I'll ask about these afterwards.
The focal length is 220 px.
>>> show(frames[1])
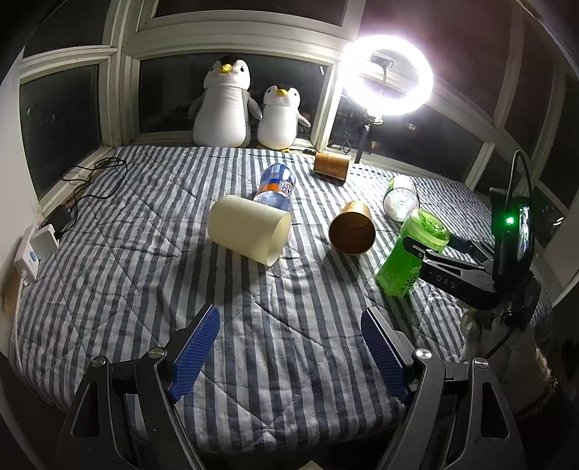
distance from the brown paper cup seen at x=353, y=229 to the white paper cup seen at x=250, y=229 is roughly 163 mm
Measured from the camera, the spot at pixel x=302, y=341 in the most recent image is 227 mm away.
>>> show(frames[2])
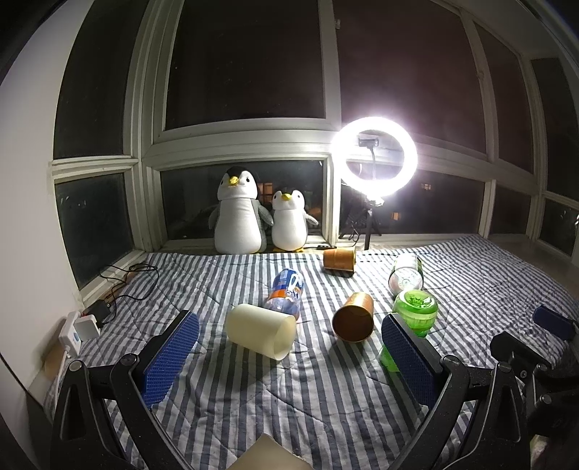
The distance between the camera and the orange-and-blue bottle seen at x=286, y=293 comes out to 398 mm.
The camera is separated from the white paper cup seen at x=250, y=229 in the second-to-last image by 260 mm.
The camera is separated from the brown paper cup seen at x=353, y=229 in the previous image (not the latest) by 336 mm.
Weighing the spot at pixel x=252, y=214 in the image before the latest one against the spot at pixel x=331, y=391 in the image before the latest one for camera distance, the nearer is the spot at pixel x=331, y=391 in the image before the latest one.
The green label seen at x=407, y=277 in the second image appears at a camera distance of 446 mm.
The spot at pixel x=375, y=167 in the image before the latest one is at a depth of 739 mm.
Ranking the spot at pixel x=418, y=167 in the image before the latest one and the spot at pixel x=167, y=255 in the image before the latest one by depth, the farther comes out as the spot at pixel x=418, y=167 in the image before the latest one.
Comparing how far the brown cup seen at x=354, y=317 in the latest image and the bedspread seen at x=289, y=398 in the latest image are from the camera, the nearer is the bedspread.
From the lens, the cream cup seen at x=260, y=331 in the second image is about 302 mm away.
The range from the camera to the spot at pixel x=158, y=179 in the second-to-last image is 405 mm.
